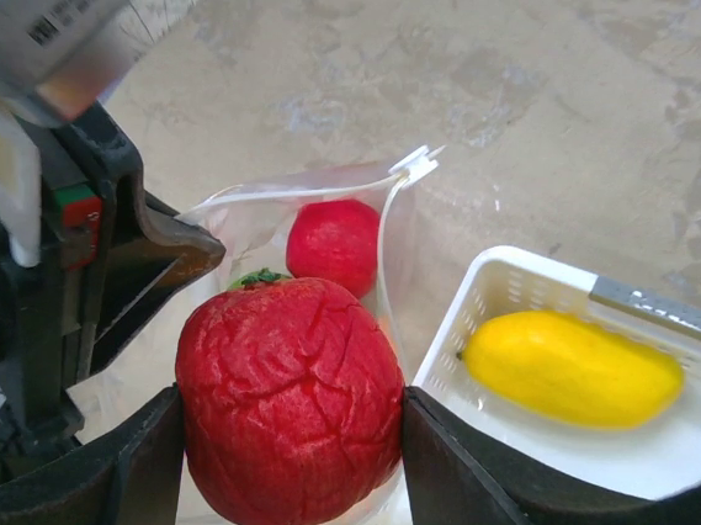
closer to the fingers: the long yellow fruit seen at (x=572, y=365) or the large red fruit seen at (x=287, y=371)
Answer:
The large red fruit
